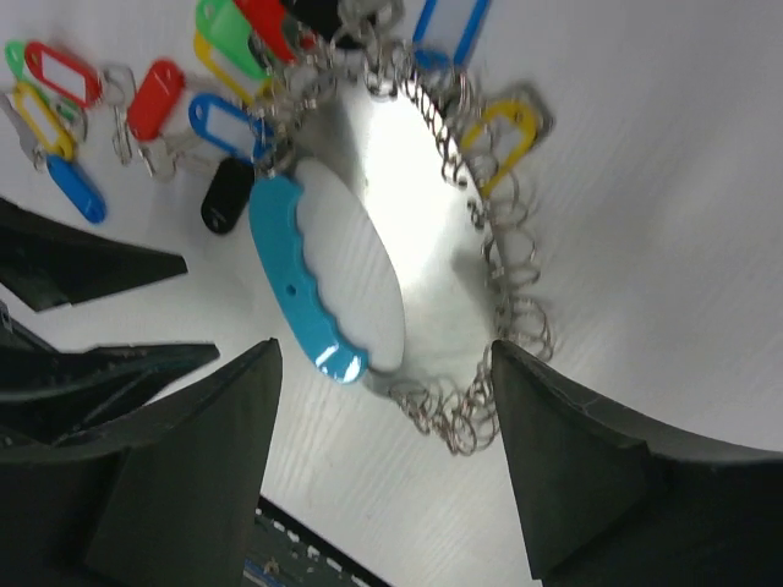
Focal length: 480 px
> For the red-tagged key at column 162, row 88 to switch to the other side of the gripper, must it move right or left in the camera's view?
Options: left | right
right
> If someone blew on the red-tagged key at column 162, row 88 from the side facing the middle of the photo, which way would it drift in the image, left or right?
Options: right | left
left
